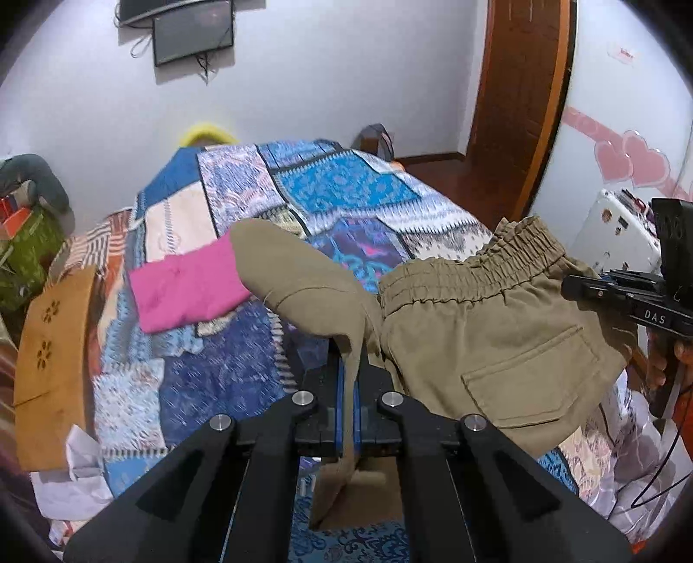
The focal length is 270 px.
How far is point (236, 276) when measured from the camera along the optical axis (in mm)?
406

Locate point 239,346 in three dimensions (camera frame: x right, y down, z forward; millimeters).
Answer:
(-122, 76, 274)

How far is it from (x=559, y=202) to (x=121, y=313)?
5.646ft

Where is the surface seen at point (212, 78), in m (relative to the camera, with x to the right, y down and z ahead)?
(-0.679, -1.000, 0.913)

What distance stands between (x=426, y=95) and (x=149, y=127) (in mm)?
1848

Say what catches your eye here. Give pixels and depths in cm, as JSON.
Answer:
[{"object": "khaki pants", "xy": [485, 346], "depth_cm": 15.6}, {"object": "bed", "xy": [208, 368], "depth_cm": 28.6}]

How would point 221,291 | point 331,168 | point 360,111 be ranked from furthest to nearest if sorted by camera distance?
point 360,111
point 331,168
point 221,291

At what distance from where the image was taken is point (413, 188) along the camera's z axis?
0.550 m

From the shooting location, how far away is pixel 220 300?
1.256ft

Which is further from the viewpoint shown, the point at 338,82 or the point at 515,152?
the point at 515,152

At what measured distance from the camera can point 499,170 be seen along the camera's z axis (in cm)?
183.4

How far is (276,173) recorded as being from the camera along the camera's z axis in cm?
60.4

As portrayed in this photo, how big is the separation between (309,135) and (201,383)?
1.532m

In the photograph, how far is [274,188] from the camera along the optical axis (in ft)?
1.885

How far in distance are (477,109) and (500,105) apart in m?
0.250

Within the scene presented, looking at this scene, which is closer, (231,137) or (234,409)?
(234,409)

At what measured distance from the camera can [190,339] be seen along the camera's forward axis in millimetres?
337

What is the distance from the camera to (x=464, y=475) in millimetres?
48
